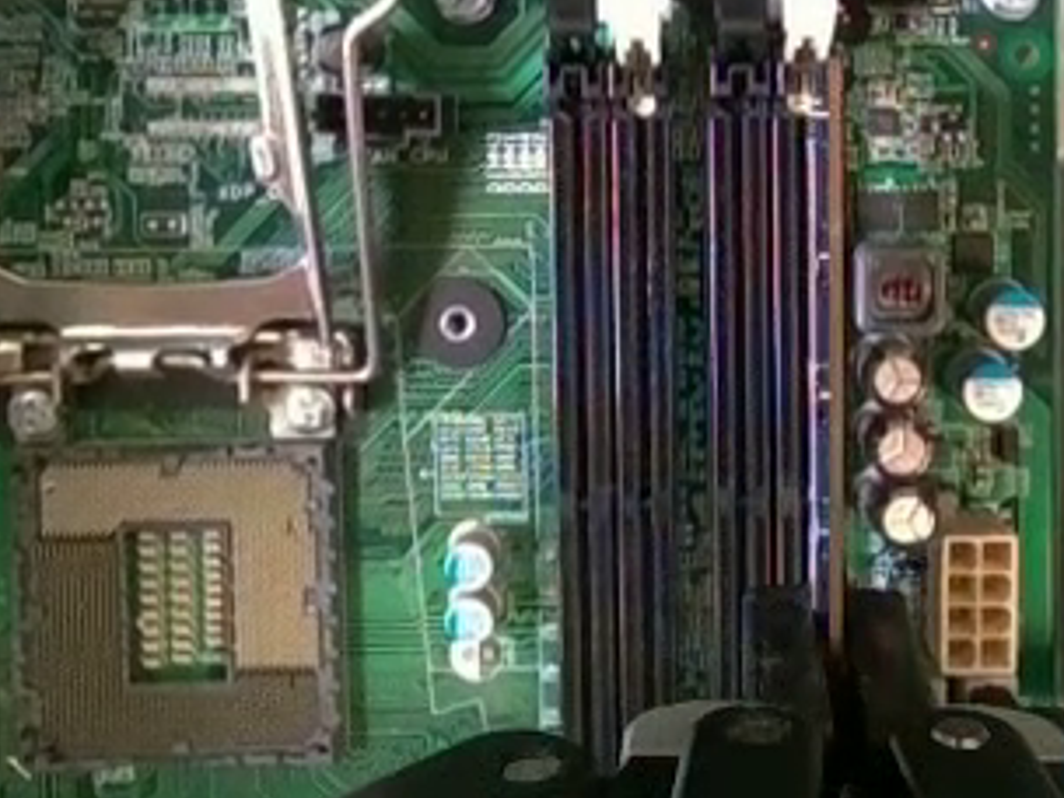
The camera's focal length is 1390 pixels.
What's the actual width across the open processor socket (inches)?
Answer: 1.6
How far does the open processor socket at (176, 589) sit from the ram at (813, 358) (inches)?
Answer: 3.6
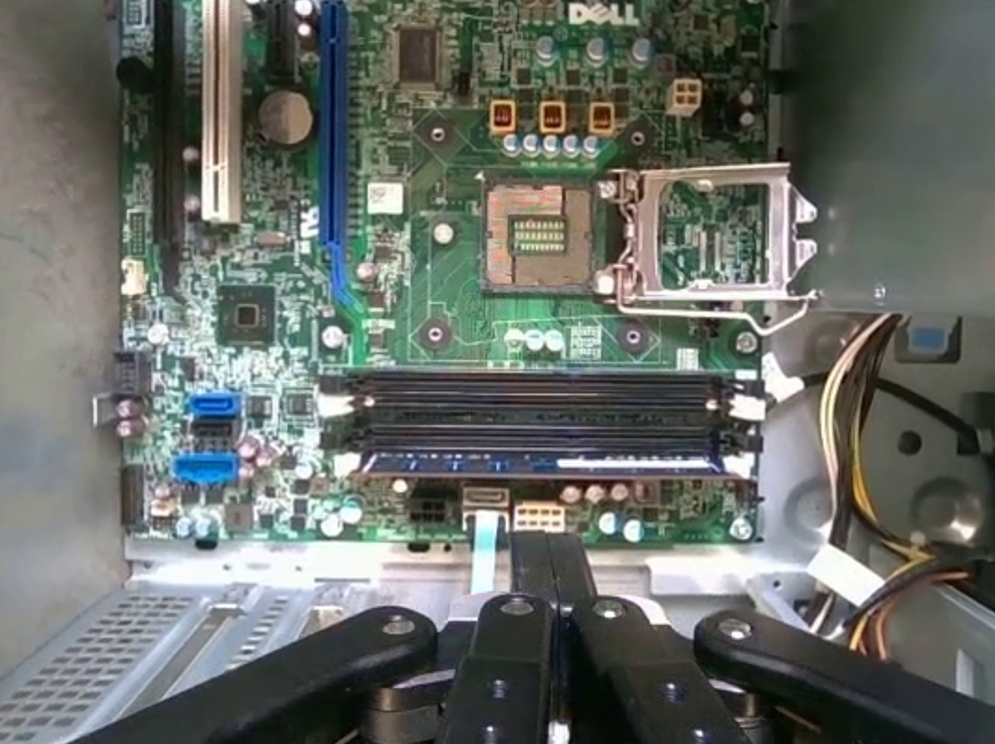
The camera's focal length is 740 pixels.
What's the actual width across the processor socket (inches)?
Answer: 1.6
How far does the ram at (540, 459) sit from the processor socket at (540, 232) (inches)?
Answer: 3.4
